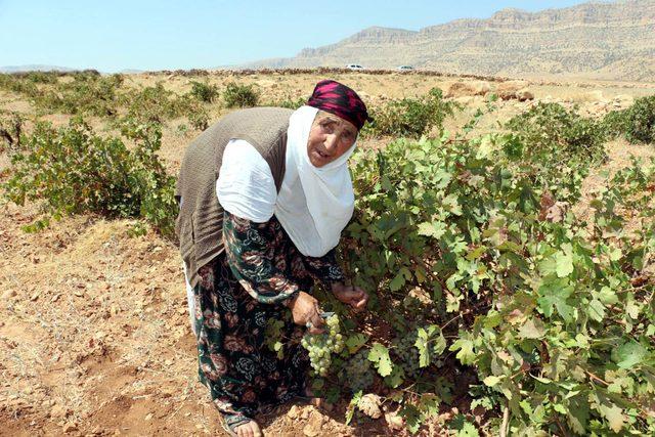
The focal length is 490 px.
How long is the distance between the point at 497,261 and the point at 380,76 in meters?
36.6

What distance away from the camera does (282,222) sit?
219cm

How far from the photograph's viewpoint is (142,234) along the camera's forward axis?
174 inches

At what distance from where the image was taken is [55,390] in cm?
273

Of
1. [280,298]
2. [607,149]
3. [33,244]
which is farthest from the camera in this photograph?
[607,149]

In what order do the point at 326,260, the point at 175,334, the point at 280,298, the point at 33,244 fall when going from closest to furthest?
1. the point at 280,298
2. the point at 326,260
3. the point at 175,334
4. the point at 33,244

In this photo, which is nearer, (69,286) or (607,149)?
(69,286)

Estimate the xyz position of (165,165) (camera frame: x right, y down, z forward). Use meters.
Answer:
(-2.26, -0.74, 6.83)

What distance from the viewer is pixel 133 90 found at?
19703 millimetres

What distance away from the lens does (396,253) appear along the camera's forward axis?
2320 mm

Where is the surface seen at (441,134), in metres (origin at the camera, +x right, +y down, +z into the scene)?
(0.56, -0.41, 2.38)

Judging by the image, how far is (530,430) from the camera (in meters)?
1.77

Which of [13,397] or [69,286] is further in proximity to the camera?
[69,286]

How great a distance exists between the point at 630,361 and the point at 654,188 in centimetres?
152

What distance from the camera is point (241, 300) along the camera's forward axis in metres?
2.29

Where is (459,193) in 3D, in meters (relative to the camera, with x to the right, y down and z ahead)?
(0.59, -0.11, 2.18)

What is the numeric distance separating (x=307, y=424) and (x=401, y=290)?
0.85m

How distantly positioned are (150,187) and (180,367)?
2.07 m

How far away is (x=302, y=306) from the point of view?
199cm

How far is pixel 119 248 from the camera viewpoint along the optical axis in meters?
4.29

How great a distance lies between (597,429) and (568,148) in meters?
7.33

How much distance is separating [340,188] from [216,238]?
0.57 meters

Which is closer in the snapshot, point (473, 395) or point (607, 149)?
point (473, 395)
